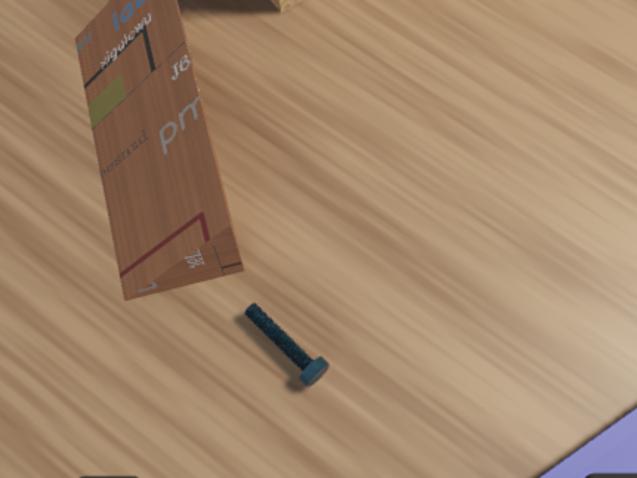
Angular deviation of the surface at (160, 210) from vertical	48°
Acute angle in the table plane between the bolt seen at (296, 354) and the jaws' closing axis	45°
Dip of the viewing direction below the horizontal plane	66°
